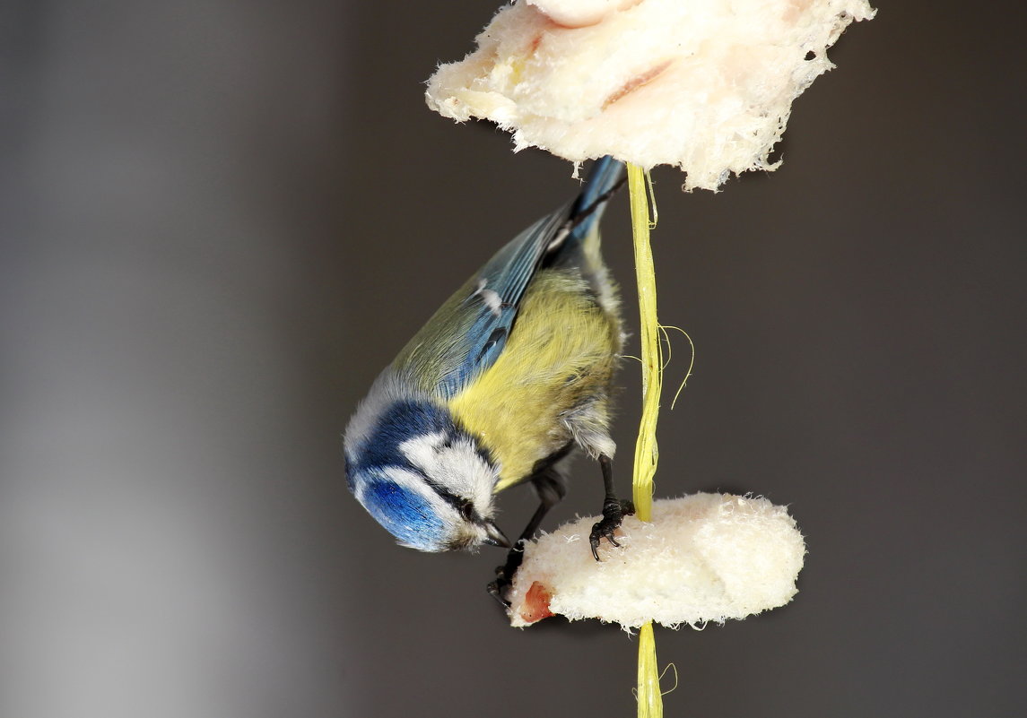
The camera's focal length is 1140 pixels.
required jaw opening for the blue tit bird (m)	0.057
